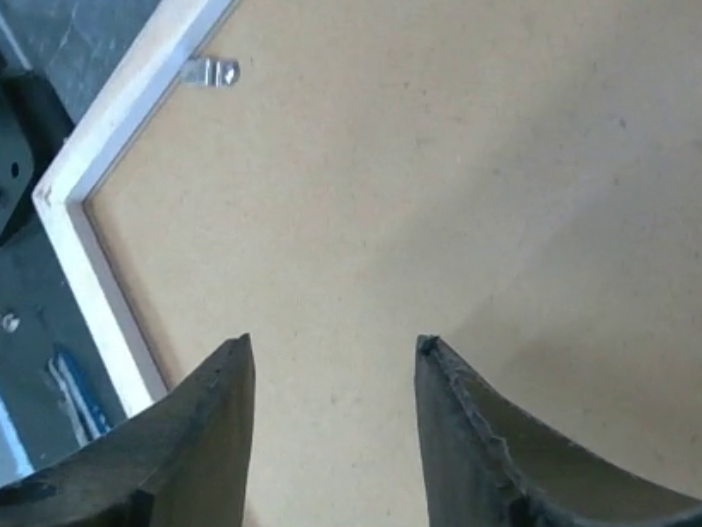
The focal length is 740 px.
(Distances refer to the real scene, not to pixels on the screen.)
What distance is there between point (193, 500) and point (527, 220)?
110 mm

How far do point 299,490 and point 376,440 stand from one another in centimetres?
3.4

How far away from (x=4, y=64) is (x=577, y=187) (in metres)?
0.254

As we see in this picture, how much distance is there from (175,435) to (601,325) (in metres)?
0.105

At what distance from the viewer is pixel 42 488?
7.5 centimetres

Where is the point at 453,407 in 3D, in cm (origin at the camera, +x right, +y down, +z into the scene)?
(1.4, 2.0, 10.3)

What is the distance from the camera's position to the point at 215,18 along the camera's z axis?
223 mm

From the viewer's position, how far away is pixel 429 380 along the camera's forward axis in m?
0.123

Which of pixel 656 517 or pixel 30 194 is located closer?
pixel 656 517

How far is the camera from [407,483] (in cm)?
19.4

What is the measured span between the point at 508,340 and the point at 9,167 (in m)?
0.224

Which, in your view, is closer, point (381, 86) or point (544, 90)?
point (544, 90)

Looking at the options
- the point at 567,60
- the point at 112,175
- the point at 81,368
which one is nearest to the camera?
the point at 567,60

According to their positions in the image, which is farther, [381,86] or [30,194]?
[30,194]

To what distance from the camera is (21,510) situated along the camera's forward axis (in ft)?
0.215

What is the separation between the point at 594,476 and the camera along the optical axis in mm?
80

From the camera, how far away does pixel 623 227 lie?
0.518 feet

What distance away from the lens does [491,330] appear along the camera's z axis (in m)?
0.178

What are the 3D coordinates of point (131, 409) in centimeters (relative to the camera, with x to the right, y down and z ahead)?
(-7.3, 4.9, 24.6)

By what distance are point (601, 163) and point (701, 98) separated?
2.3 cm

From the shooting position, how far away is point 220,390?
0.361 feet

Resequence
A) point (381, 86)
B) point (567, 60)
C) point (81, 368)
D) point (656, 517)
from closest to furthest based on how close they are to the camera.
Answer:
point (656, 517) → point (567, 60) → point (381, 86) → point (81, 368)

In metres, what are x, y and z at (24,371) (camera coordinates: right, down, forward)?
(-0.139, 0.046, 0.314)
